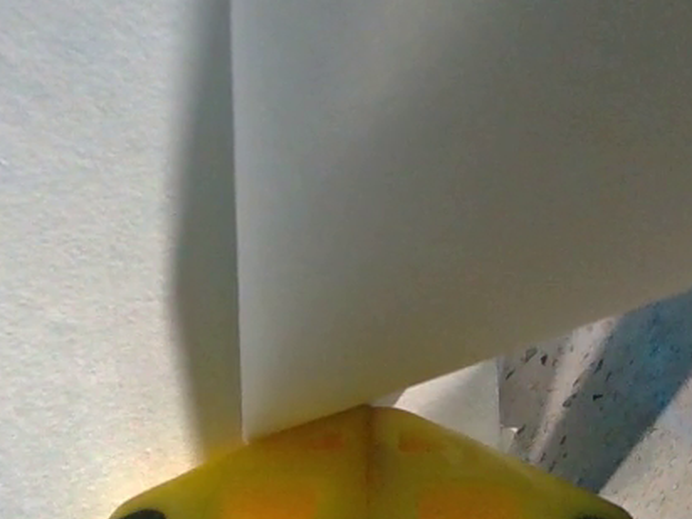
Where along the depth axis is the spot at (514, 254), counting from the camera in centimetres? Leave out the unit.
9.8
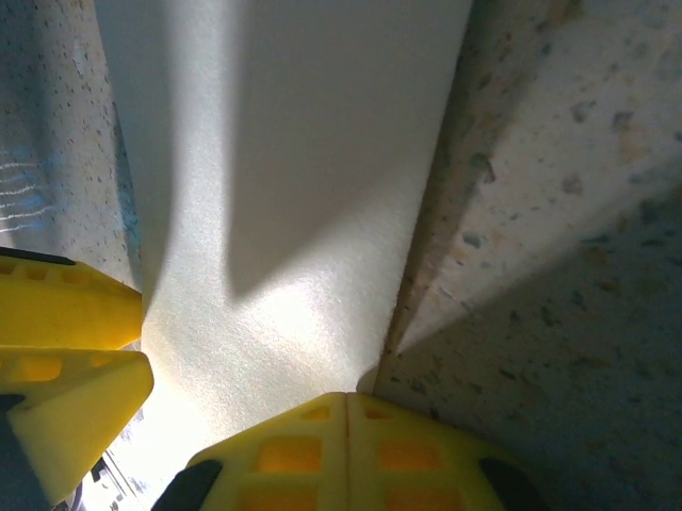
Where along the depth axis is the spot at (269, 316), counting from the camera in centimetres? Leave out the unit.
10.5
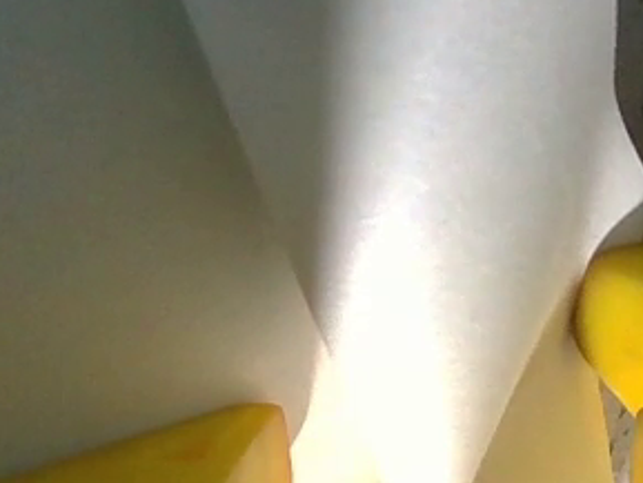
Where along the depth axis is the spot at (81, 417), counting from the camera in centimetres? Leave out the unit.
8.2
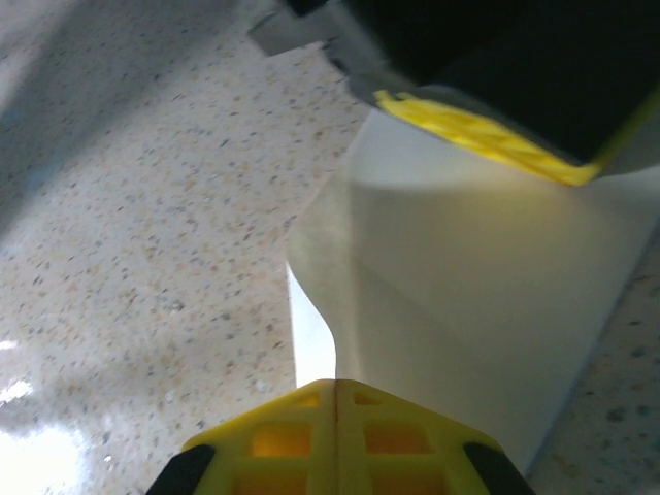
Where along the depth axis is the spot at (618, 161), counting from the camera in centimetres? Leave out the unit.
11.1
